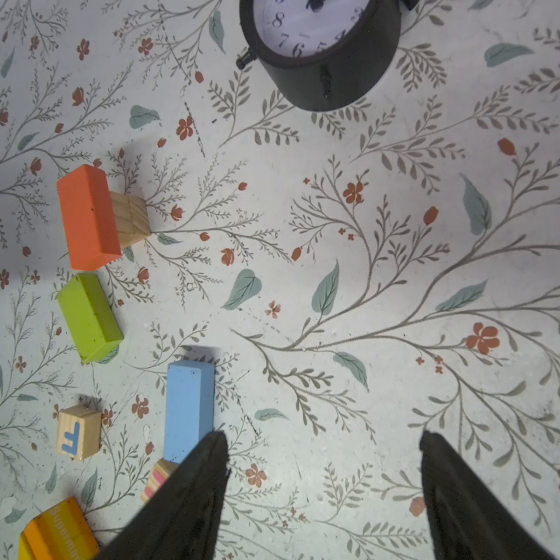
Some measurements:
Operator: If the green block located at (89, 316) were pushed to the right in the image, would it end up nearer the photo's centre? Answer in JSON.
Robot: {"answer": "yes"}
Operator: A tool is carried from the blue block located at (192, 376) straight over to the green block located at (89, 316). Does it head right or left in the picture? Answer in JSON.
Robot: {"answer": "left"}
Operator: Which half of the frame is the better place to drop a tool that must not touch the blue block located at (192, 376), right or left? Answer in JSON.
Robot: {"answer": "right"}
